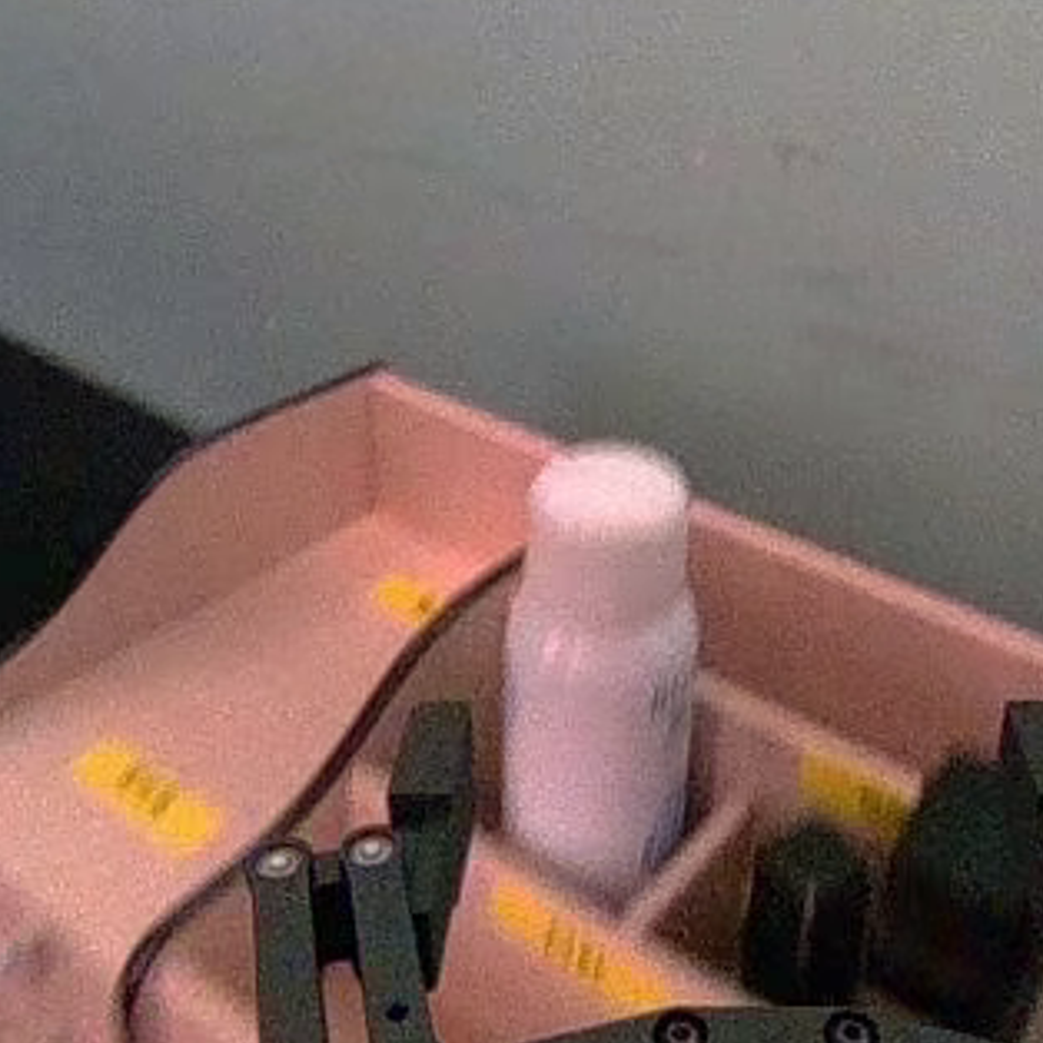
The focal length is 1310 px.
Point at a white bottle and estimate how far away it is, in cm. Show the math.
Position in the image: (599, 619)
Opposite edges: (505, 671), (691, 675)
Size in the image = sqrt((691 - 505)^2 + (675 - 671)^2) = 186 px
Actual size ≈ 4.1 cm
Depth = focal length * actual size / size in the image = 1310 * 4.1 / 186 = 28.9 cm
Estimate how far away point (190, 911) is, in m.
0.288
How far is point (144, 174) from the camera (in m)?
0.642
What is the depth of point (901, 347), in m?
0.423
